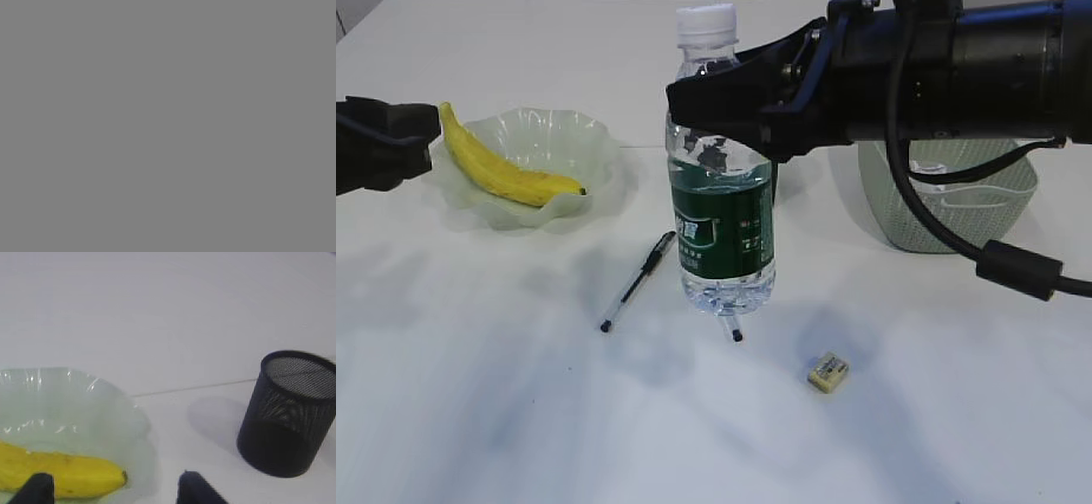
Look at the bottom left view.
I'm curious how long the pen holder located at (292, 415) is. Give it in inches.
Approx. 5.2 inches

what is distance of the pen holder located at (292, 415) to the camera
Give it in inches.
Approx. 15.6 inches

